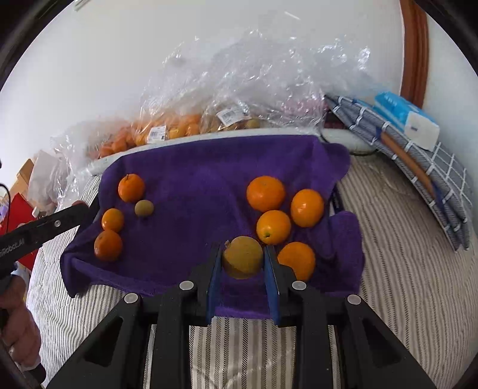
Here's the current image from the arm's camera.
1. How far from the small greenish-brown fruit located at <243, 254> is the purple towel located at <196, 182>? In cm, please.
15.6
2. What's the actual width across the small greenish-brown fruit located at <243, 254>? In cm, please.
2.4
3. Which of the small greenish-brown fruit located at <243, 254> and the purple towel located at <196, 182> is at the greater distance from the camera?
purple towel
